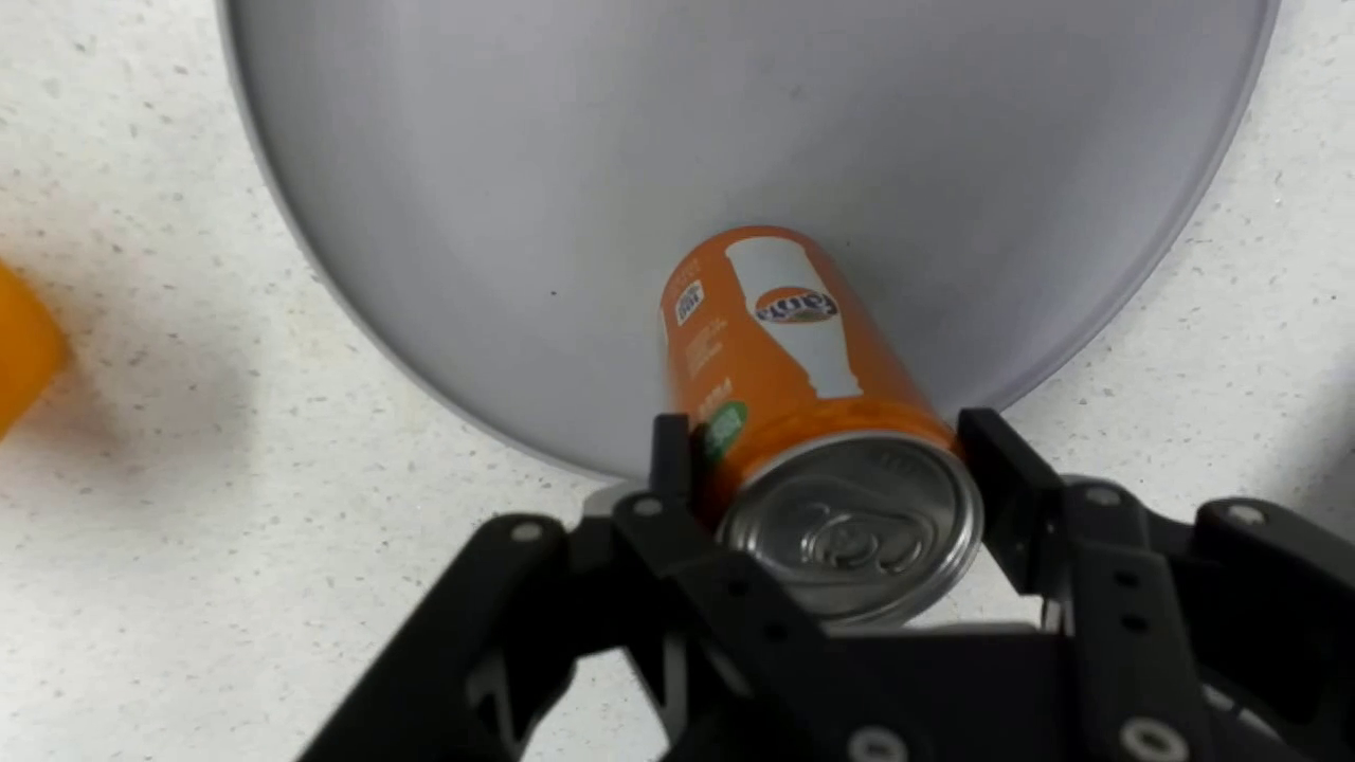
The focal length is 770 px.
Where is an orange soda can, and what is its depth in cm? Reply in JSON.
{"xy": [839, 490], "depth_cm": 14.8}
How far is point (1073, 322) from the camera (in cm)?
25.1
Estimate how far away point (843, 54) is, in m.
0.208
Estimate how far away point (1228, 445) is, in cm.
30.3
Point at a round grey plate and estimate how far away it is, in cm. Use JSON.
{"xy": [515, 144], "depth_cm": 20.8}
